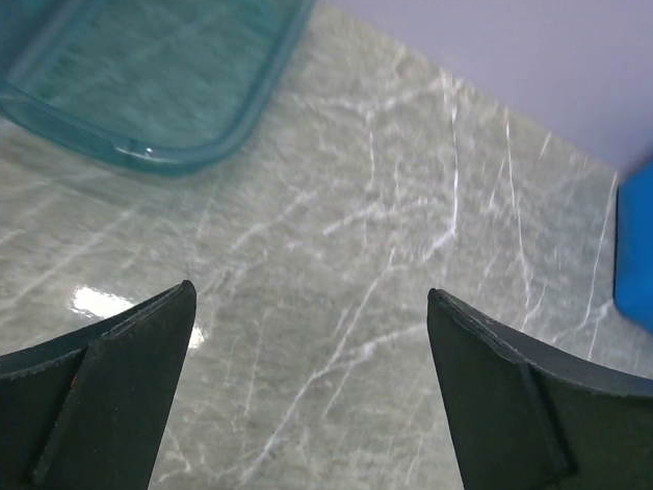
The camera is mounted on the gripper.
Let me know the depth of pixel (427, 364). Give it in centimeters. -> 43.7 cm
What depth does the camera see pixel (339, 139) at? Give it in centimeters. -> 49.3 cm
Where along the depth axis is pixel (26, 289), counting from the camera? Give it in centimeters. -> 32.5 cm
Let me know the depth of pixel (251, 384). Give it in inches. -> 14.3 in
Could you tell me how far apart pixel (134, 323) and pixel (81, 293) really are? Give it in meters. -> 0.282 m
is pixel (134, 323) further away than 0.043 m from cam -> yep
